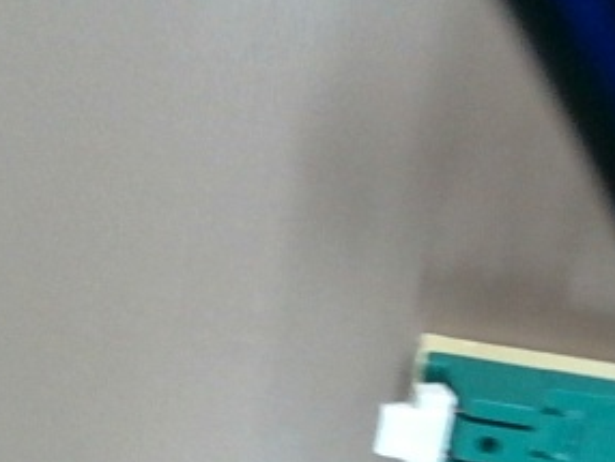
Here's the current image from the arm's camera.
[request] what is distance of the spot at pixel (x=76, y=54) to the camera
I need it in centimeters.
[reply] 34.1
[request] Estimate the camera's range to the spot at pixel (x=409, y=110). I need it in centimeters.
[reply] 33.0
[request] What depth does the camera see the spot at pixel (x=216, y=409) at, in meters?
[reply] 0.391
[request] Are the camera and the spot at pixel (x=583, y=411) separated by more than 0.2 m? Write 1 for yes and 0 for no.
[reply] 1
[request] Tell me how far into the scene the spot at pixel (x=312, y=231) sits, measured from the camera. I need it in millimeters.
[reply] 353
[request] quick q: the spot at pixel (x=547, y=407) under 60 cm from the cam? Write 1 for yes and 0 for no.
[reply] 1
